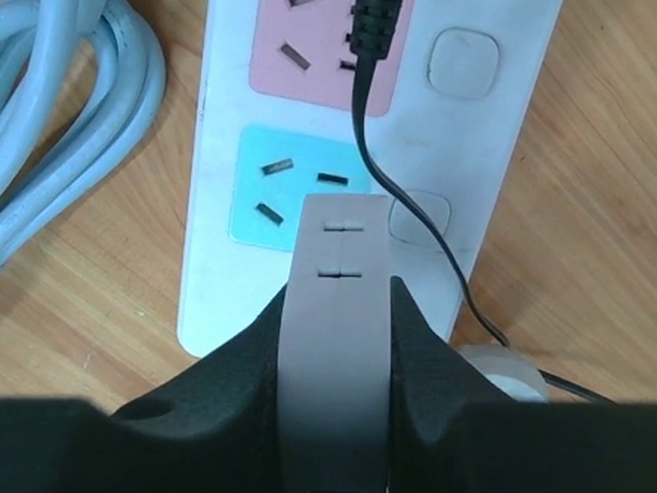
For this image, determine the depth of the spot at pixel [15, 332]. I need it in cm.
23.5 cm

I'd like the distance from the camera to the spot at pixel [557, 283]. I need it in cm.
20.6 cm

The spot at pixel [98, 296] is further than the spot at pixel [425, 280] by how much? I need it in cm.
5.0 cm

What's the z-distance of the spot at pixel [312, 280] from the camera? I need it in cm.
10.4 cm

For this image, determine the depth of the spot at pixel [80, 120]. I need it in cm.
18.4 cm

Report the depth value at the spot at pixel [302, 42]. I need it in cm.
14.3 cm

What's the length of the vector from the spot at pixel [302, 42] to the spot at pixel [425, 280]? I need it in cm.
7.1 cm

